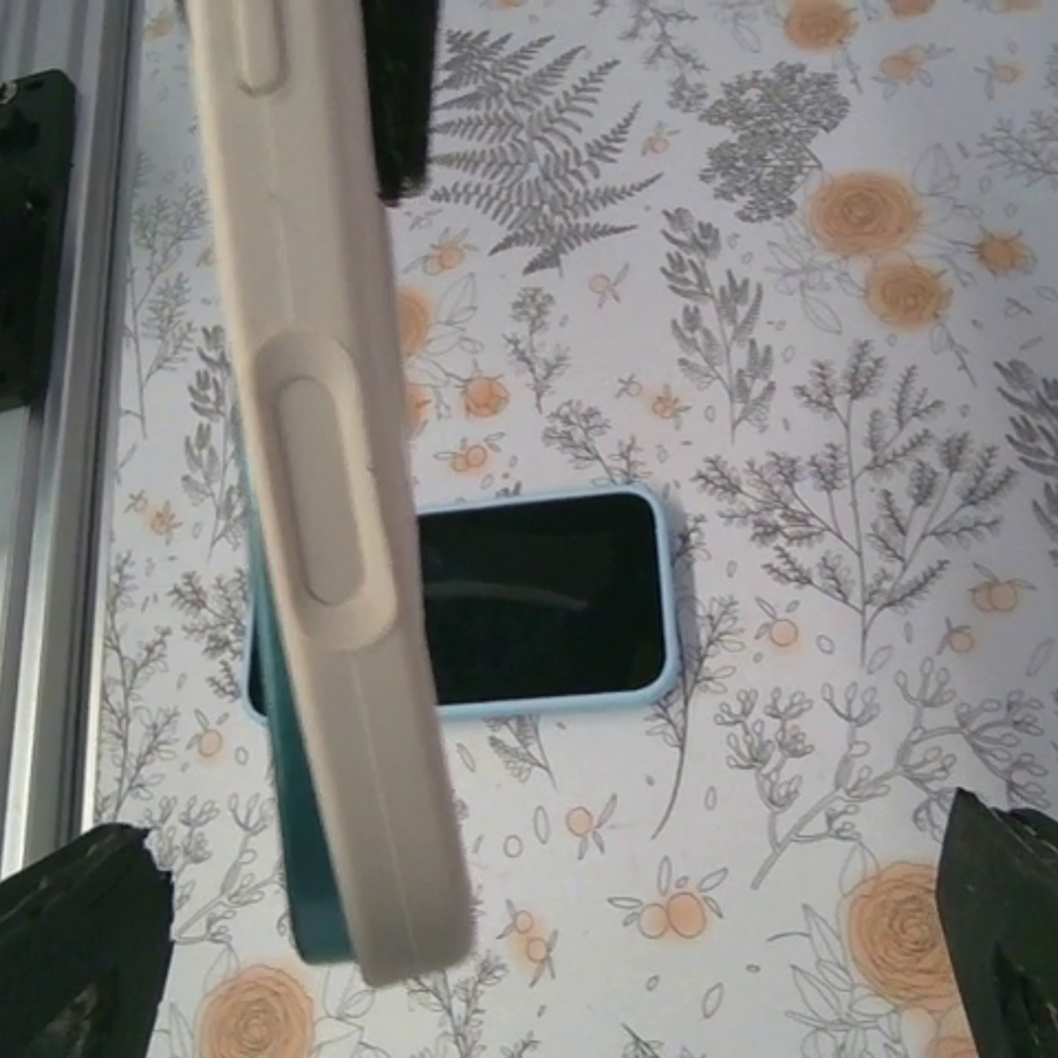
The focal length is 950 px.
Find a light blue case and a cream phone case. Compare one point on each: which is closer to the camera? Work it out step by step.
Light blue case: at (481, 710), depth: about 31.5 cm
Cream phone case: at (278, 67), depth: about 7.8 cm
Depths: 7.8 < 31.5
Closer: cream phone case
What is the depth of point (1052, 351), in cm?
32.9
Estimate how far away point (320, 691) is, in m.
0.081
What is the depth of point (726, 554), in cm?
32.5
